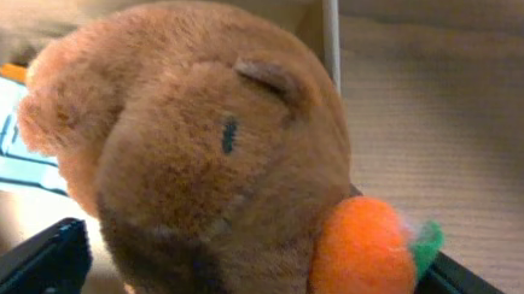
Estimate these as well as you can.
Operator: I need the approach-axis distance from the fingertips to the plush. Measure in cm. Digits only.
Robot: 1.0
Operator: Tell me which way, left or right, the TCP should go for the small orange ball.
Robot: right
Operator: how much to nudge the hand left or right for the plush
Measure in cm. Digits only. Positive means right.
Robot: -1.1
Operator: How far do you have to raise or lower the gripper, in its own frame, to point straight at the plush (cm)? Digits only. Use signs: + is down.
Robot: -3.3
